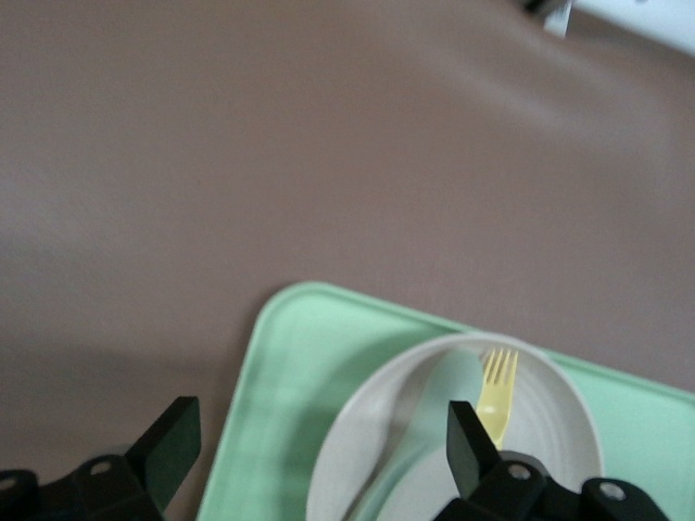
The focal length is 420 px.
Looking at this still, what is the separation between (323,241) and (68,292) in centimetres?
13.8

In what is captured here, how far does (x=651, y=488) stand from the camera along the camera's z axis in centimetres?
29.6

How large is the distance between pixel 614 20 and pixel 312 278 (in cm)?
31.2

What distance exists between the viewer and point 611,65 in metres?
0.323

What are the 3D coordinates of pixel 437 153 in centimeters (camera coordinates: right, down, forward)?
(5.7, -7.4, 27.9)

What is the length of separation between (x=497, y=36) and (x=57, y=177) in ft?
0.963

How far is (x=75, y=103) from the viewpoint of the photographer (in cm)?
22.3

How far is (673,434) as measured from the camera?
1.002 feet

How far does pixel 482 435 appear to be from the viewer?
0.125 m

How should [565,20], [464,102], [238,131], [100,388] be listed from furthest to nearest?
[565,20] > [464,102] > [238,131] > [100,388]

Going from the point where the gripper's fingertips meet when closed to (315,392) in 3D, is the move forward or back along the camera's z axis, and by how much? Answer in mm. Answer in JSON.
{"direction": "forward", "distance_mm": 78}

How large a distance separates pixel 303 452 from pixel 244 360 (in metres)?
0.063

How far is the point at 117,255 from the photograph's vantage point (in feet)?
0.736

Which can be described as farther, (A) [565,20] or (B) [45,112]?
(A) [565,20]

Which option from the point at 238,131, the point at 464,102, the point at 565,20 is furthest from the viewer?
the point at 565,20

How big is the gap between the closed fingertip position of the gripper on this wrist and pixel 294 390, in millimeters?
79

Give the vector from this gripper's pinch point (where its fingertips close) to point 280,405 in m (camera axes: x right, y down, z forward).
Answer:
(-0.029, 0.017, 0.073)

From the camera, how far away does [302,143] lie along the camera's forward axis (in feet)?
0.835

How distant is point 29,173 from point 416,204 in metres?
0.216

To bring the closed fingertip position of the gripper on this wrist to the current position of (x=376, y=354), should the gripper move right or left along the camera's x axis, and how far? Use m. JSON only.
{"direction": "right", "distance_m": 0.025}

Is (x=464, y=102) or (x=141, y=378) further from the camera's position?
(x=464, y=102)

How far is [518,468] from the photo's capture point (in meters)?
0.107

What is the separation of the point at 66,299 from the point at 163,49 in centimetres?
14.7

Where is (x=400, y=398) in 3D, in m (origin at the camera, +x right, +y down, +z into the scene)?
(0.029, 0.078, 0.246)

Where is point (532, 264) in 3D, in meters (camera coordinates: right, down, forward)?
(0.127, -0.001, 0.293)

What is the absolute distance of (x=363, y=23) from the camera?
10.61 inches

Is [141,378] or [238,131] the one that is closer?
[141,378]
